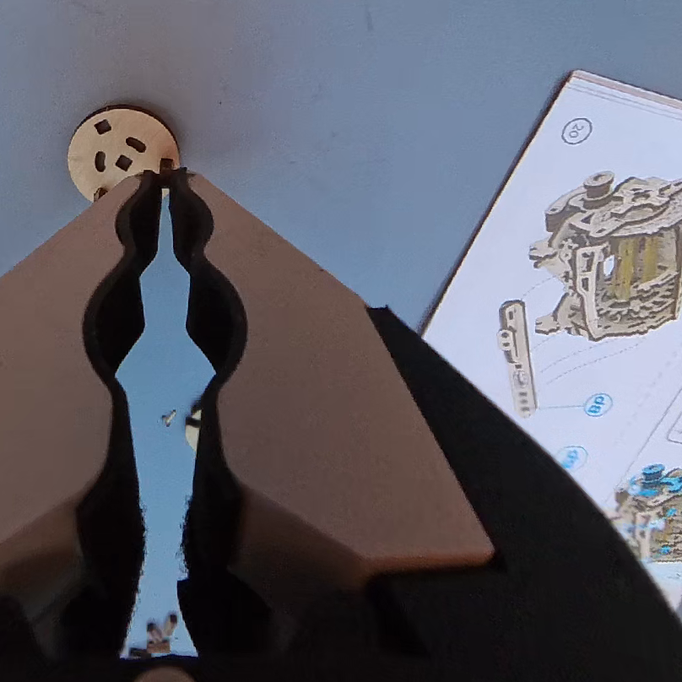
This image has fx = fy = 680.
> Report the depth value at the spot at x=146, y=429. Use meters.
~0.202 m
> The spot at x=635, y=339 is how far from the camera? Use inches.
~8.4 in
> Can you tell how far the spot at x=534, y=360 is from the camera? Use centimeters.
~21.1 cm
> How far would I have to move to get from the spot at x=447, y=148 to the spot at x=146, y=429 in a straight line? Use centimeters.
~11.6 cm
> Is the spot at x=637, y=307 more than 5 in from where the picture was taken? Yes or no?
Yes
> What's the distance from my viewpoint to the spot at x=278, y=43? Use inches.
~5.5 in
